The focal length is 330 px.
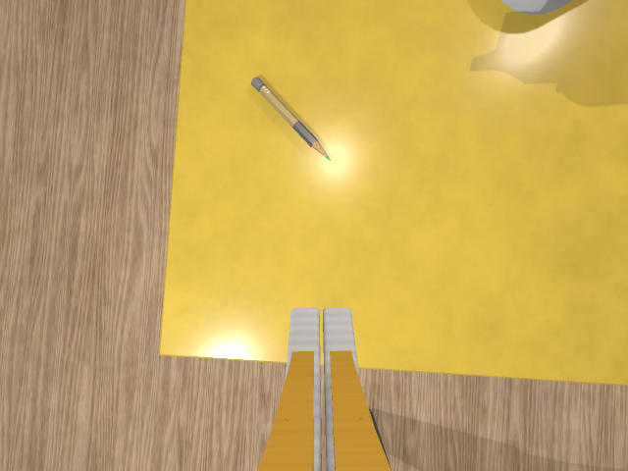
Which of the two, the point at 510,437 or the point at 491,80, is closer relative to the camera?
the point at 491,80

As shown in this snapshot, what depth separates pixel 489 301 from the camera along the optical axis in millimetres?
324

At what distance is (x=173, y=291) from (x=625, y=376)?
45.2cm

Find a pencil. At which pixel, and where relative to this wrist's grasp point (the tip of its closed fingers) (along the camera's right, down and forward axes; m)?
(287, 116), offset (-0.028, -0.139, 0.239)

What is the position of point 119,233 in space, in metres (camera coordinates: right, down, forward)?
(-0.578, -0.007, 0.973)

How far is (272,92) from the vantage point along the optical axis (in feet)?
1.078

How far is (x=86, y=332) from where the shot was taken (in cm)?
96.4

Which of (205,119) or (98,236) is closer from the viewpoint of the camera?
(205,119)

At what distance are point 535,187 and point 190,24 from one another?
389mm

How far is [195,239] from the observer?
0.331 m

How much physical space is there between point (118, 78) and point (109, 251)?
1.719ft

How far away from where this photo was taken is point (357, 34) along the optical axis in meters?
0.336

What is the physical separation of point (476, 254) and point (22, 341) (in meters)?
1.242

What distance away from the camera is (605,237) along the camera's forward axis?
1.063ft

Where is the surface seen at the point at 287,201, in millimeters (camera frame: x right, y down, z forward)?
(-27, -34, 331)

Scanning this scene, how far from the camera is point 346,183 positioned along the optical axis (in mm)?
331

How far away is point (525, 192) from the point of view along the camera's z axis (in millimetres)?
327
